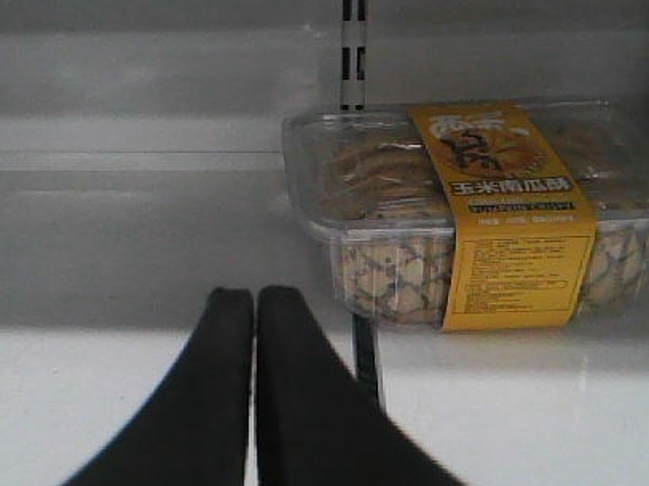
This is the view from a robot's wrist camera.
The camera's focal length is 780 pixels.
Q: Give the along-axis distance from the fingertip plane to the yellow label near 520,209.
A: 266 millimetres
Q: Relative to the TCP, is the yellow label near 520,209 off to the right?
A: Yes
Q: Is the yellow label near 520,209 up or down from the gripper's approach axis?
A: Down
